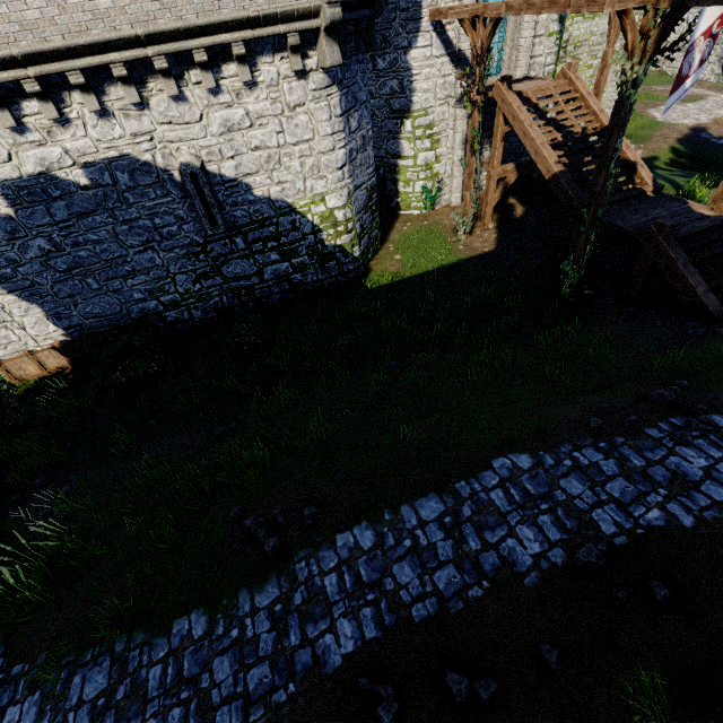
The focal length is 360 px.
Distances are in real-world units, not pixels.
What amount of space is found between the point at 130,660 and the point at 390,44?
2052cm

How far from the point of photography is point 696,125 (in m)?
21.7

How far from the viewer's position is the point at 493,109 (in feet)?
56.2

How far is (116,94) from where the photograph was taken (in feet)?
31.1

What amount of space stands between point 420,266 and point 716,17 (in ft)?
32.6

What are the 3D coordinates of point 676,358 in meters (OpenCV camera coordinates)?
(7.17, -0.06, 8.24)

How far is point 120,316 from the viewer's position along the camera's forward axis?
13.2m

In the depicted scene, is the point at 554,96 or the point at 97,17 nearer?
the point at 97,17

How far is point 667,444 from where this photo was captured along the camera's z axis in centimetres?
557

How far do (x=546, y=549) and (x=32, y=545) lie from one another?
1022cm

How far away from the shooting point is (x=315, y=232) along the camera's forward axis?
45.0 feet

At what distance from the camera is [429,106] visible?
16.1 meters

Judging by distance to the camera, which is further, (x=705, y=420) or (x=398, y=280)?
(x=398, y=280)

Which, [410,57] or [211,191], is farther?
[410,57]

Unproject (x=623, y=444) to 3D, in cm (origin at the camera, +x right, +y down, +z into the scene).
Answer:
(413, 131, 571)

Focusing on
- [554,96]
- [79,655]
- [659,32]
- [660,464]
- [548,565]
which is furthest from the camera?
[554,96]

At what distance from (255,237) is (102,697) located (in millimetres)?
12191

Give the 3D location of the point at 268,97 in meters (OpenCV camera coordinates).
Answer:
(-2.74, -7.76, 10.64)

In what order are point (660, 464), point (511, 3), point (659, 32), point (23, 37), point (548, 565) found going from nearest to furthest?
point (548, 565) < point (660, 464) < point (659, 32) < point (23, 37) < point (511, 3)

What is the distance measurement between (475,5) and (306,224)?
899cm

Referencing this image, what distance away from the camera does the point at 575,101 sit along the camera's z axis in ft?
46.7

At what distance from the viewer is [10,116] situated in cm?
895

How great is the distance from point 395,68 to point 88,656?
20.5 m
